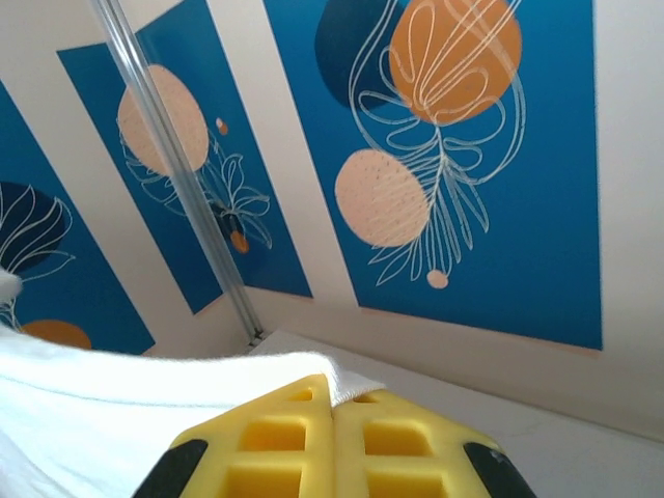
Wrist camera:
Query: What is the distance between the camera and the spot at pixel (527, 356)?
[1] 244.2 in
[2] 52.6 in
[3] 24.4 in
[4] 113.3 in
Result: 3
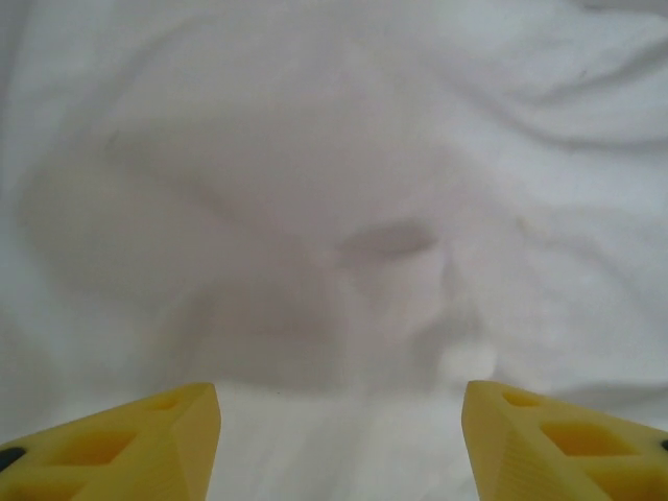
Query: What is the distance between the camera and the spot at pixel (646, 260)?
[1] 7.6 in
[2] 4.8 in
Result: 1
